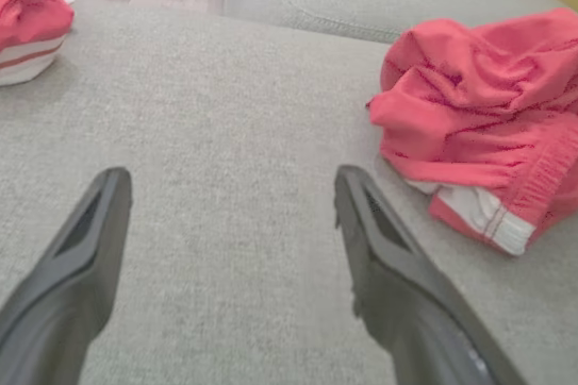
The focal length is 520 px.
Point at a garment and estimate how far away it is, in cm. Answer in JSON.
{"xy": [521, 137], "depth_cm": 23.7}
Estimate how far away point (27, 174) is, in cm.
23.3
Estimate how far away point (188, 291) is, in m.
0.199
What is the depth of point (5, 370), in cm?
6.3
